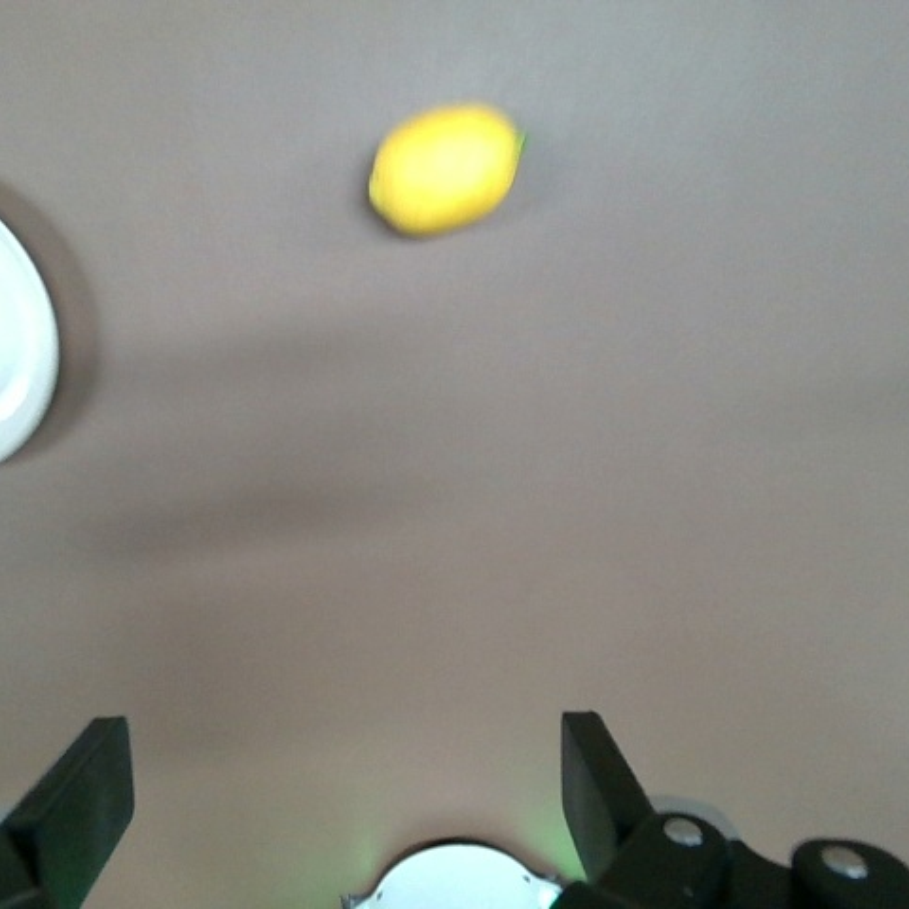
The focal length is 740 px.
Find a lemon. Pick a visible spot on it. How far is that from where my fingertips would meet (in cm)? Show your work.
Where the fingertips would meet: at (348, 724), depth: about 16.4 cm
Lemon: at (444, 169), depth: about 39.0 cm
Ahead = object depth - fingertip depth = 39.0 - 16.4 = 22.6 cm
Right of the fingertips: about 3.6 cm
Down from the fingertips: about -21.3 cm
Straight-line distance = sqrt(ahead^2 + right^2 + down^2) = sqrt(22.6^2 + 3.6^2 + (-21.3)^2) = 31.3 cm
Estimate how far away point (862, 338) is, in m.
0.48
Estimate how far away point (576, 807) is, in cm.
13.7
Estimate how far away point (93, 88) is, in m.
0.43
